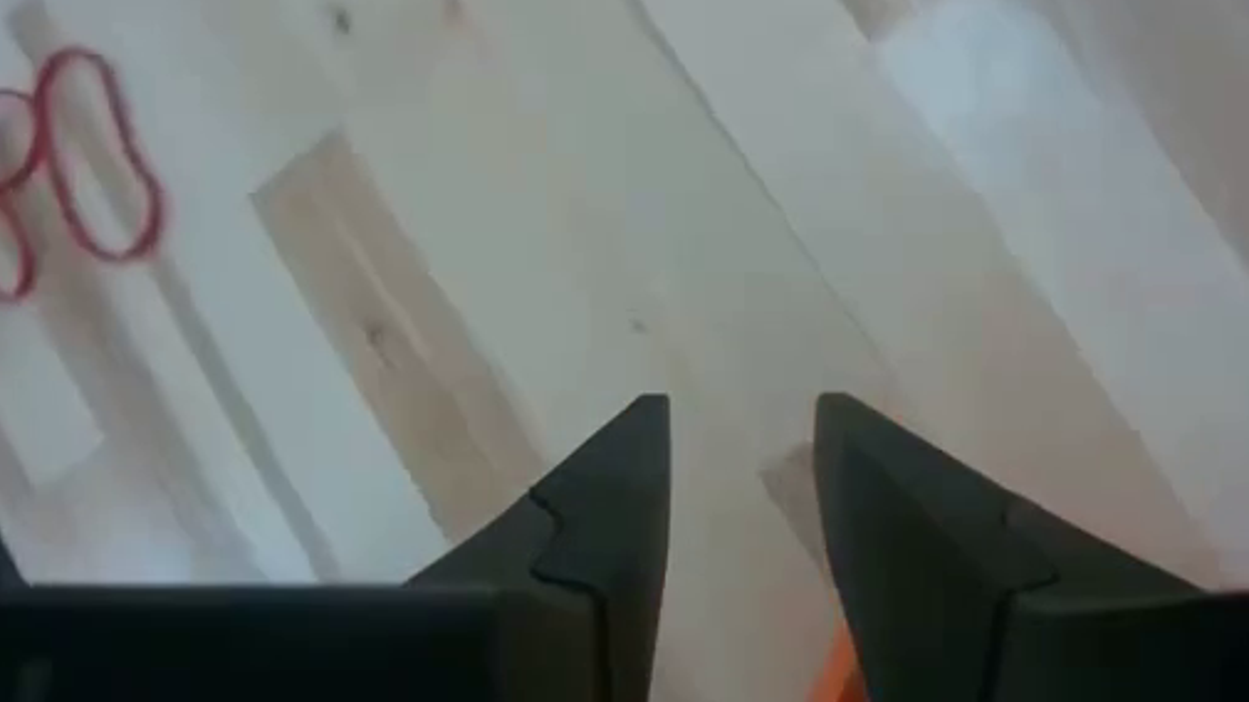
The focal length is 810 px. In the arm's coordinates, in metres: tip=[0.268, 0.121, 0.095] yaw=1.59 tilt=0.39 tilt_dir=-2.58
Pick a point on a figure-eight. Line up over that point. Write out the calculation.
Figure-eight: at (55, 169)
Spot straight below the gripper: (794, 346)
Error right in the picture ≈ -0.239 m
Error up in the picture ≈ 0.052 m
Picture right, in the arm's axes = (cos(yaw), sin(yaw)) = (cos(1.59), sin(1.59)) = (-0.019, 1.000)
Picture up, in the arm's axes = (-sin(yaw), cos(yaw)) = (-1.000, -0.019)
Move = error right × picture right + error up × picture up = -0.239 × (-0.019, 1.000) + 0.052 × (-1.000, -0.019) = (-0.047, -0.240) m
Goal = tip + move = (0.268, 0.121) + (-0.047, -0.240) = (0.221, -0.119) m
Length of the move = √((-0.047)² + (-0.240)²) = 0.245 m
Lined up before the move (within 0.02 m)? 0.245 ≥ 0.02, so no
